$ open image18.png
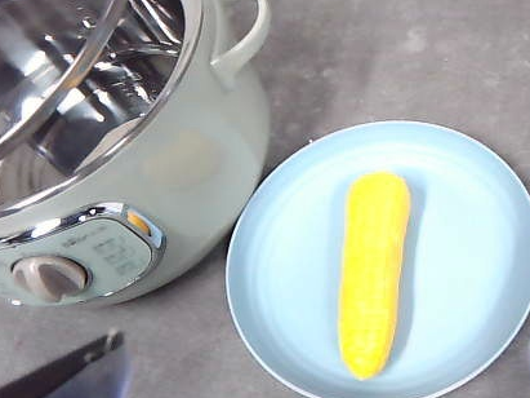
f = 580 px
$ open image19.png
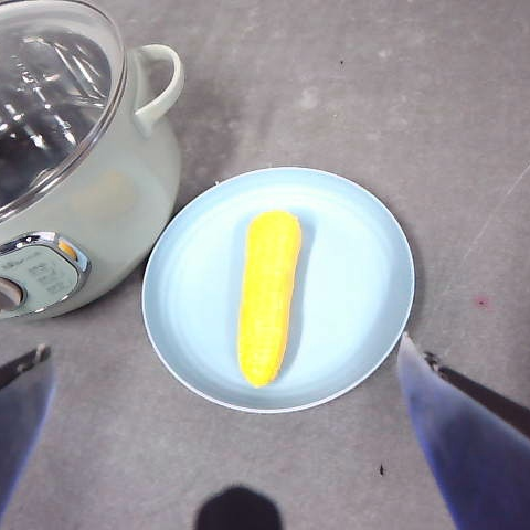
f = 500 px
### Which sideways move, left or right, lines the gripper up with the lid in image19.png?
left

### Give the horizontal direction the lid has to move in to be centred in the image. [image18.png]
right

